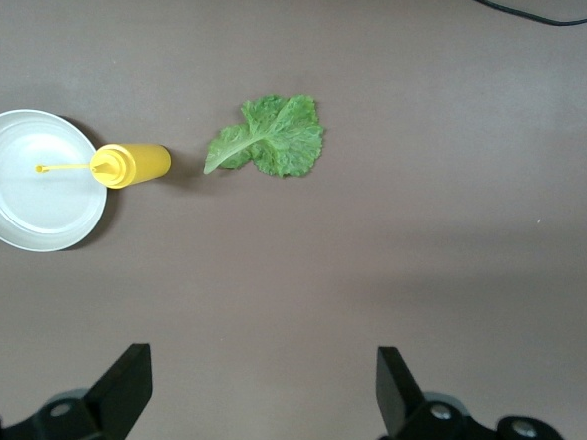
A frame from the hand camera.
- Need depth of the spot at (493,26) from the camera. (in m)
= 0.519
- How far off is the spot at (287,46) from whoever took this picture in m?
= 0.522
- How far away does the spot at (26,91) sit from the point where this was shot in m?
= 0.532
- depth from camera for the spot at (100,8)
(in m)
= 0.513
- I want to know how far the spot at (389,180) is from the camera. (in m)
= 0.555
- What's the distance from my viewpoint to the spot at (312,16) in m?
= 0.516
- Determine the distance from the spot at (26,91) to the spot at (389,180). (in m)
= 0.527
- Please tell me the depth of the spot at (383,62) as seen from the camera. (in m)
= 0.526
